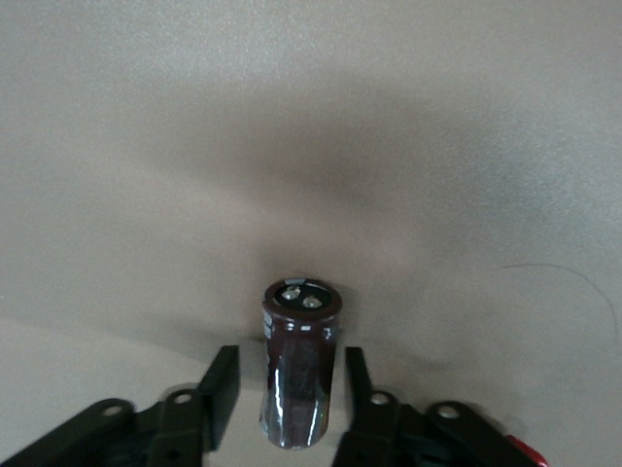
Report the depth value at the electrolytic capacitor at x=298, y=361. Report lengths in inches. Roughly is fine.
Approximately 5 inches
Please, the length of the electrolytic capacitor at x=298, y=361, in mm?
Approximately 67 millimeters
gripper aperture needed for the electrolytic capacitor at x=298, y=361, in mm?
Approximately 25 millimeters
